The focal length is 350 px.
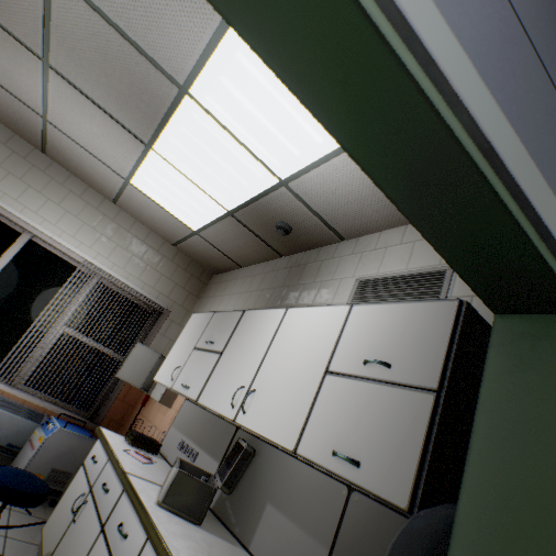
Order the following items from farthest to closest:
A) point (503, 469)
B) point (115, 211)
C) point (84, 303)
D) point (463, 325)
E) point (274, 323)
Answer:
point (115, 211) > point (84, 303) > point (274, 323) > point (463, 325) > point (503, 469)

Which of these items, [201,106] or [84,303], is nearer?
[201,106]

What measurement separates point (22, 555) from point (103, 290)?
2.97 meters

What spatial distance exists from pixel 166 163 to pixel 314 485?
2.99 m

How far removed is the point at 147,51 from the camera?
2319 mm

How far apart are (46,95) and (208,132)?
6.16ft

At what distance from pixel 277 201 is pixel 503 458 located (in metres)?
2.66

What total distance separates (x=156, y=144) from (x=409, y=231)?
237cm

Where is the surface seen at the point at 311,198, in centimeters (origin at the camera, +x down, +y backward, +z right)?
(-67, -291, 28)

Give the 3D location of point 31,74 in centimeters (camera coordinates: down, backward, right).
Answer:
(-186, -313, -224)

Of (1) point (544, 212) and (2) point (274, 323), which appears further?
(2) point (274, 323)

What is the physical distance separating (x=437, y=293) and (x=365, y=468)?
1146 millimetres

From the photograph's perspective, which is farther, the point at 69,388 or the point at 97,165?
the point at 69,388

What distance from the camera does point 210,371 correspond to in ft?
8.96

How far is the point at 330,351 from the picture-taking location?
1.83 m

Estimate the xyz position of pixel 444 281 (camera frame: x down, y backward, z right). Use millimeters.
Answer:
(19, -2080, 984)

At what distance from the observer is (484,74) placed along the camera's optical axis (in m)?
0.69

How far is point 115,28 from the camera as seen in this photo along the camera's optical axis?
2285 mm

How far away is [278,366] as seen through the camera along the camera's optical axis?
210cm

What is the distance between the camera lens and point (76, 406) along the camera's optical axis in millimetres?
4617

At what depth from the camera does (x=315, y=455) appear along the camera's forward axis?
1.52m

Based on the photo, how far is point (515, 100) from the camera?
77 cm

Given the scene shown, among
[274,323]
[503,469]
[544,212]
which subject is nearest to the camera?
[544,212]
